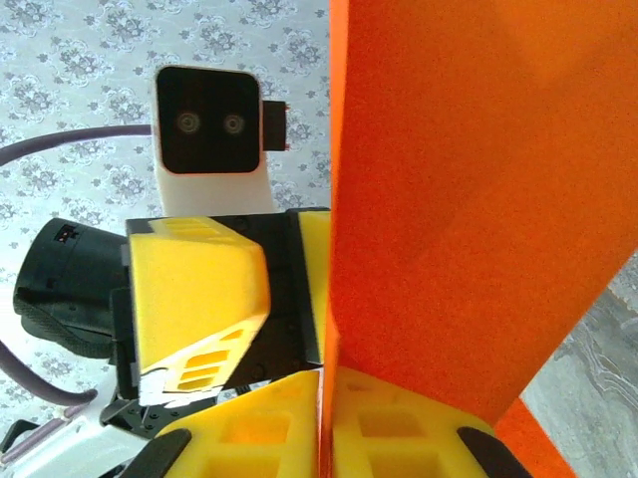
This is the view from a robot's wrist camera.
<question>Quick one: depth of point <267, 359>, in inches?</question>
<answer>around 6.1 inches</answer>
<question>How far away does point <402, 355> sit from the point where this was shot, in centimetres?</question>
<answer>around 8.5 centimetres</answer>
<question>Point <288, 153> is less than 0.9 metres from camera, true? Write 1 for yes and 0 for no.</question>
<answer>1</answer>
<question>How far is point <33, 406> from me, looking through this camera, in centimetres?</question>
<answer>around 59.4 centimetres</answer>
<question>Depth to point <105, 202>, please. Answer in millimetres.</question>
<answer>around 591 millimetres</answer>
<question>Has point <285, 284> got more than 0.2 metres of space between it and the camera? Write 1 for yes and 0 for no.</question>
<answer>0</answer>
